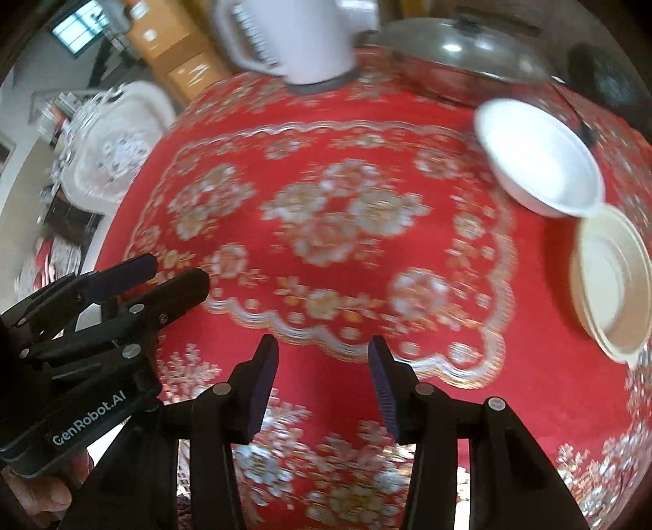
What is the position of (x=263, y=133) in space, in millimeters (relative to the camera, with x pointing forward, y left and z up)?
(326, 90, 214)

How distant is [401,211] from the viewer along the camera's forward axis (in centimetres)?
22.3

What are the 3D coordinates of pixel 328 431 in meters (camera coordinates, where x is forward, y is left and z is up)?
(0.182, -0.004, -0.130)

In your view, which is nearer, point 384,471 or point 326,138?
point 384,471

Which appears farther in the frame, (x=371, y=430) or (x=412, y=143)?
(x=412, y=143)

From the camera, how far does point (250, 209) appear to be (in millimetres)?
280

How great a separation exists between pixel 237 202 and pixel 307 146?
4.43 inches

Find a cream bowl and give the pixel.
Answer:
[611, 281]

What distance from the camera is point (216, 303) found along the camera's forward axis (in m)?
0.25

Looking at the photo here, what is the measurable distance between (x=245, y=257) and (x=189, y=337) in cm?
11.3

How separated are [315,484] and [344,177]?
30.6 cm

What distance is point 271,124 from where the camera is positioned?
1.076 feet

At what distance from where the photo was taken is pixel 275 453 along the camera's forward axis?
18.7 centimetres

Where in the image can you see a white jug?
[302, 37]

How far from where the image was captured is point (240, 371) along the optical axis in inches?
3.50

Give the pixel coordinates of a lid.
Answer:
[456, 45]

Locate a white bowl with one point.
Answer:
[538, 159]

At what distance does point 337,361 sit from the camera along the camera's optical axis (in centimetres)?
20.0

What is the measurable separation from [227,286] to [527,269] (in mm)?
299

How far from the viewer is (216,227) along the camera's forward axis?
289mm

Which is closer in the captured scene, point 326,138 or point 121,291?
point 121,291
